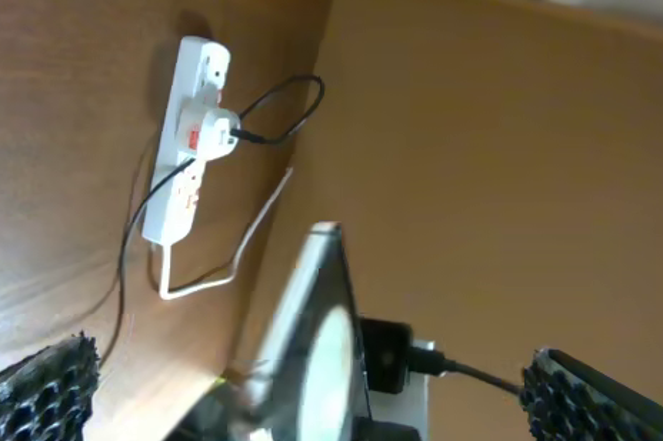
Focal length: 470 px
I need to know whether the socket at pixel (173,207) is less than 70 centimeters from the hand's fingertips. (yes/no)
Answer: yes
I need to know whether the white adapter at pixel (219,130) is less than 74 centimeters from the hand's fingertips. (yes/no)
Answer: yes
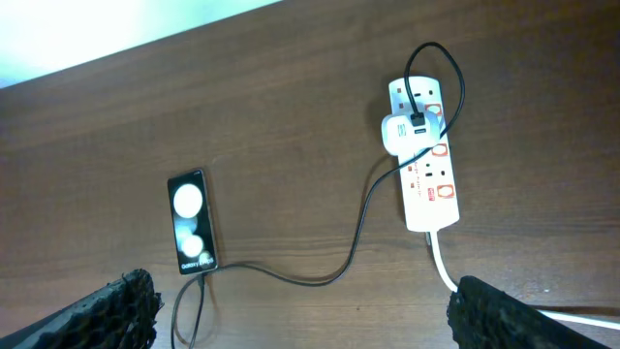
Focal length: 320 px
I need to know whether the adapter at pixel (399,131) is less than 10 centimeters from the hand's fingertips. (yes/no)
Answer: no
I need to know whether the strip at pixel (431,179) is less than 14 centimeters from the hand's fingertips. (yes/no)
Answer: no
